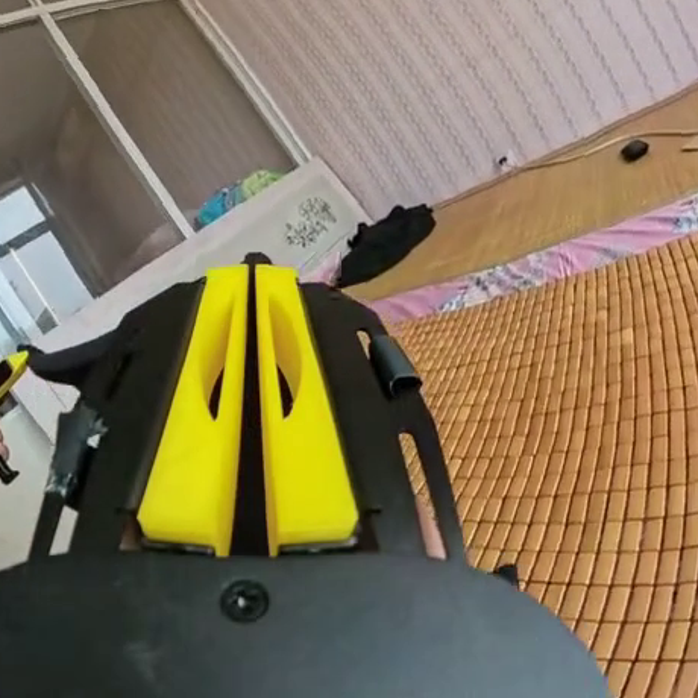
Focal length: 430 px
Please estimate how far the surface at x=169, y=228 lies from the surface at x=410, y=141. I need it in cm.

129.4 cm

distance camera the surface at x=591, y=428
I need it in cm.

61.2 cm

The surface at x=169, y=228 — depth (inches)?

68.3 in

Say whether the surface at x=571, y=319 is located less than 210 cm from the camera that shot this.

yes

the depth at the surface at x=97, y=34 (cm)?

153.7 cm

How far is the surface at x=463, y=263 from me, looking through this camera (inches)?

55.1 in

